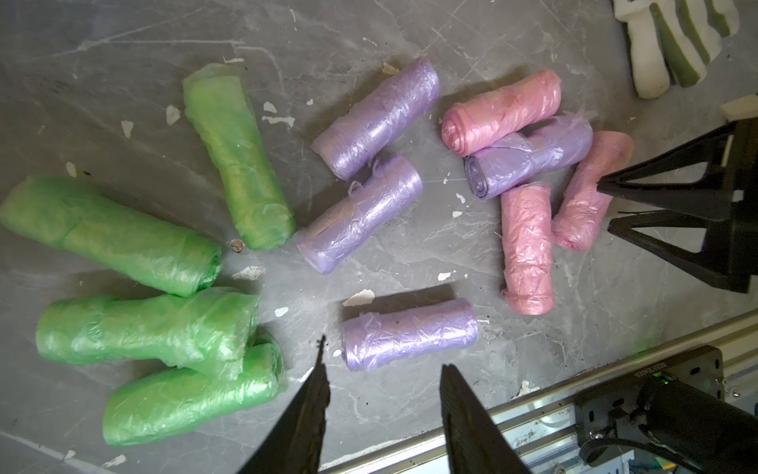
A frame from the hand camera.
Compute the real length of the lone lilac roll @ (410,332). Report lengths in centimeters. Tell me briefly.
close to 10.6 cm
